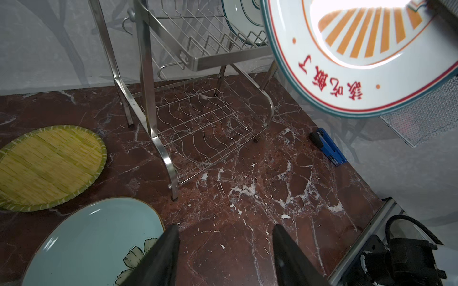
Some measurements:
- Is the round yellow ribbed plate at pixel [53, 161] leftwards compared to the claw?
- Yes.
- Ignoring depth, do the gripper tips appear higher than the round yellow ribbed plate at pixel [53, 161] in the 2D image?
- No.
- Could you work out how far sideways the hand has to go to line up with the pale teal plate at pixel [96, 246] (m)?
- 0.236 meters to the left.
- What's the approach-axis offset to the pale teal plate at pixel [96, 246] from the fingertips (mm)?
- Approx. 122 millimeters.
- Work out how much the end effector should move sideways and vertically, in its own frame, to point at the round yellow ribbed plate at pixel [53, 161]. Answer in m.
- 0.368 meters to the left, 0.098 meters down.
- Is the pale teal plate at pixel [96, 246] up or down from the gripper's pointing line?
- Down.
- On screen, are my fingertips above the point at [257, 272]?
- Yes.
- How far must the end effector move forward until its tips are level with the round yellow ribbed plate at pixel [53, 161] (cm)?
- Approx. 23.1 centimeters.
